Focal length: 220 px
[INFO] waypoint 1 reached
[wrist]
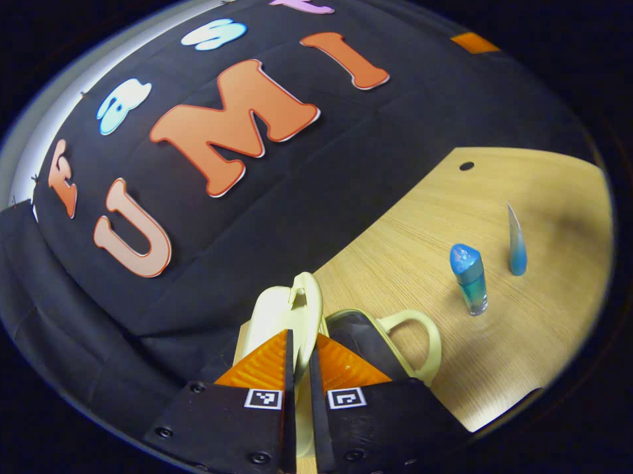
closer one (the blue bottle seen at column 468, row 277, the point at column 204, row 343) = blue bottle seen at column 468, row 277
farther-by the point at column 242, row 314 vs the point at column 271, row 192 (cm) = 17
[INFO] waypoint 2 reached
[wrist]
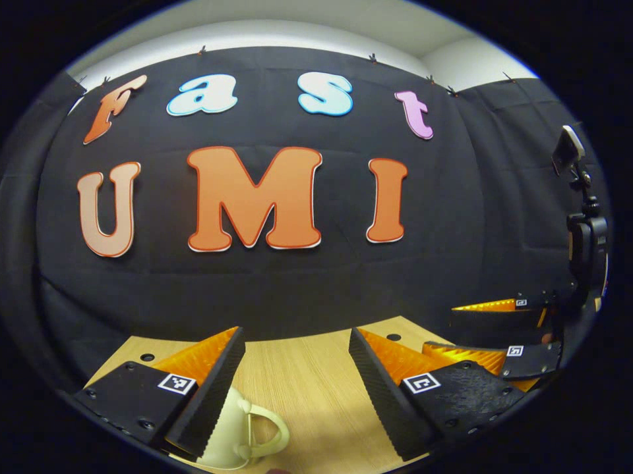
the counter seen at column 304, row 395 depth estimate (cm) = 39
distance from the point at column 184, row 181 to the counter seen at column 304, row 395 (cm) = 71
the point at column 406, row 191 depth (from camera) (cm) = 68
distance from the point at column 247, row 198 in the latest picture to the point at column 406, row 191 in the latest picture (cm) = 52
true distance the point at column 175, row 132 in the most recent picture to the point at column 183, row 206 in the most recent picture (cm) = 26
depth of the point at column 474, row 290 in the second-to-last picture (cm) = 21
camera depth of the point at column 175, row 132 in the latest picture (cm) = 44
